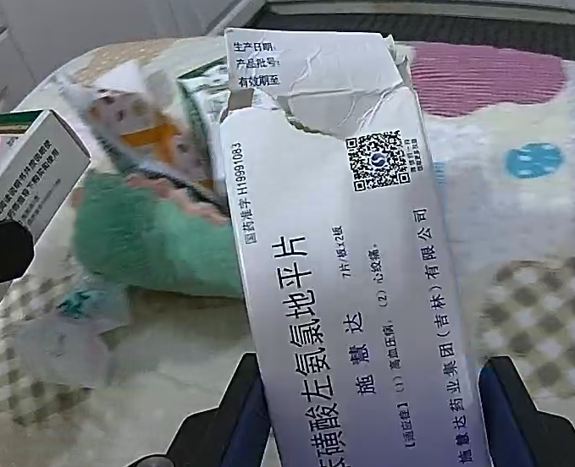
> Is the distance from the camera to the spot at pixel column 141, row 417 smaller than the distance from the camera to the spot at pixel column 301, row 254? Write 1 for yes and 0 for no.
0
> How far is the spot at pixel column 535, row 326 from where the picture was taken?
19.4 cm
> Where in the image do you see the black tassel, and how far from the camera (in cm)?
Can't see any black tassel
